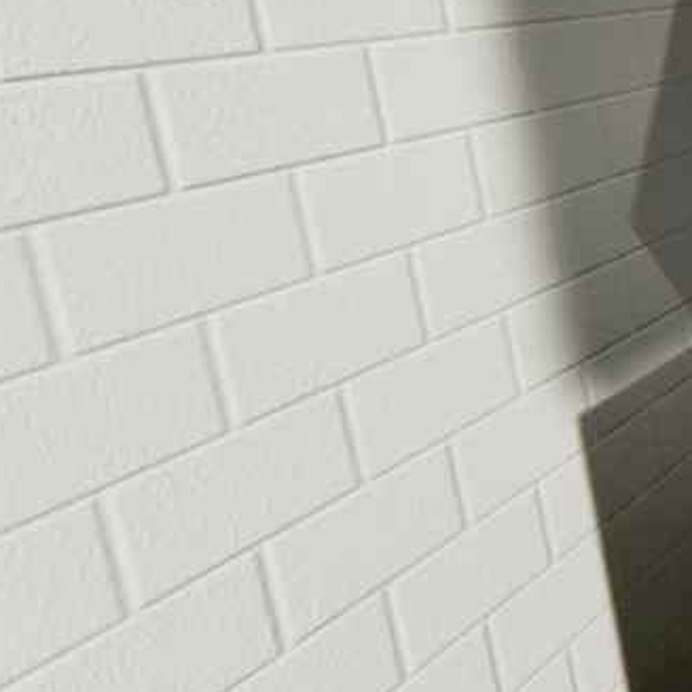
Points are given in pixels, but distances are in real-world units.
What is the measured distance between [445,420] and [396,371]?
143mm

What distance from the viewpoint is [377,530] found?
1.12m

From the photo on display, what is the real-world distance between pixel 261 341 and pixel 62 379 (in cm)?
29

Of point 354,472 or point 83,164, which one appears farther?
point 354,472

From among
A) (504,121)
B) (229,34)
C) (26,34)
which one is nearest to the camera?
(26,34)

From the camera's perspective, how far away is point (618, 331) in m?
1.55

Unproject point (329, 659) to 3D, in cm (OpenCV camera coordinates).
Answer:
(-4, 46, 107)

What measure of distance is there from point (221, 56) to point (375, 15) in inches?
12.3

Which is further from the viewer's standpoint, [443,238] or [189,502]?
[443,238]

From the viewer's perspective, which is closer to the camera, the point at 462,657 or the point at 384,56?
the point at 384,56

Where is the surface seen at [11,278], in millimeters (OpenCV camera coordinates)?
(-385, -77, 724)

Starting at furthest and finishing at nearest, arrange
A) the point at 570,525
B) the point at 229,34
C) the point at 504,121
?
the point at 570,525 → the point at 504,121 → the point at 229,34

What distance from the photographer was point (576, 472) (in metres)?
1.47

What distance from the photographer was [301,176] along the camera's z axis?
3.24 feet

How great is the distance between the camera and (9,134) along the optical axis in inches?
27.9

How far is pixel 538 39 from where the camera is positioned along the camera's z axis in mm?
1342

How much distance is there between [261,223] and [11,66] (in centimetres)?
39

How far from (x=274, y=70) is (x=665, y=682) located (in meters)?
1.56

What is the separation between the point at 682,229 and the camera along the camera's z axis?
1712 millimetres

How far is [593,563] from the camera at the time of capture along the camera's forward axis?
1.52 metres

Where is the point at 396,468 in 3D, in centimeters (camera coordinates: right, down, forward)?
(7, 19, 114)

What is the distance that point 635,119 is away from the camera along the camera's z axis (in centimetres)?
157

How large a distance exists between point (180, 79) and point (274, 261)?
0.28 meters
